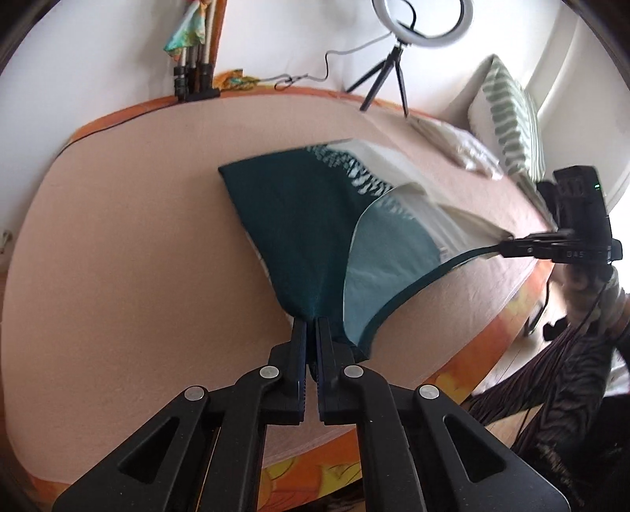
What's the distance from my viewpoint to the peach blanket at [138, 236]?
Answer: 170 millimeters
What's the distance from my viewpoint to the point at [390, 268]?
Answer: 172 millimeters
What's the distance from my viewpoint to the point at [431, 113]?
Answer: 663 millimeters
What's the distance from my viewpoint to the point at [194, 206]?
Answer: 198 millimeters
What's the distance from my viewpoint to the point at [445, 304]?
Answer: 206 millimeters
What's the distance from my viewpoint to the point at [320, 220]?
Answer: 174 millimeters
